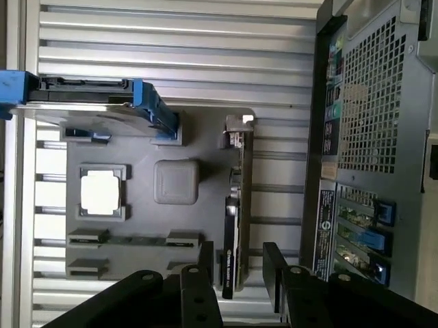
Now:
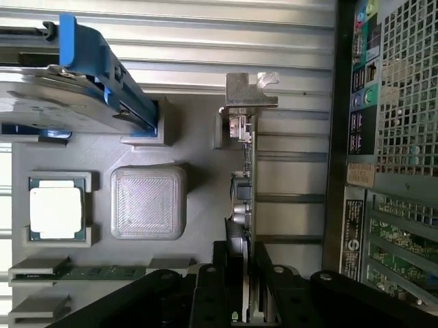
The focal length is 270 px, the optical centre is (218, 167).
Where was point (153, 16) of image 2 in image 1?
[174, 46]
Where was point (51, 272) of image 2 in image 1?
[97, 238]
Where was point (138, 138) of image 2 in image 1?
[162, 140]
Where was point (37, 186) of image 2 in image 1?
[86, 174]
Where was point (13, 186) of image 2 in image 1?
[67, 175]
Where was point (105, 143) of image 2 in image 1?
[136, 143]
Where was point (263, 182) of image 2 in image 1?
[256, 175]
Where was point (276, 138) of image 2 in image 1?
[268, 141]
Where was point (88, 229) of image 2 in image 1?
[123, 208]
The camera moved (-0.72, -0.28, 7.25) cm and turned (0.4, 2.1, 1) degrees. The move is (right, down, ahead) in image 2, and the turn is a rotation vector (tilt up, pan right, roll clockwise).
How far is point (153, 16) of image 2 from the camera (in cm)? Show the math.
Same point in image 1: (174, 46)
Lens distortion: small
With the camera's turn undone = (174, 46) rotated by (-0.4, -2.1, -1) degrees = (162, 48)
Disparity in y = 48 - 16 = 32 px
Pixels from centre = 48 - 167 = -119 px
Depth = (focal length × move down - pixels from centre × move ahead) / disparity = (270 × (-0.28) - (-119) × 7.25) / 32 = (-75.6 - (-862.75)) / 32 = 787.15 / 32 = 24.6 cm
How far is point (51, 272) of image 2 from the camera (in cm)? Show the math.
Same point in image 1: (97, 238)
Lens distortion: small
With the camera's turn undone = (97, 238) rotated by (-0.4, -2.1, -1) degrees = (86, 243)
Disparity in x = 86 - 51 = 35 px
Pixels from centre = 86 - 218 = -132 px
Depth = (focal length × move right - pixels from centre × move ahead) / disparity = (270 × (-0.72) - (-132) × 7.25) / 35 = (-194.4 - (-957)) / 35 = 762.6 / 35 = 21.8 cm
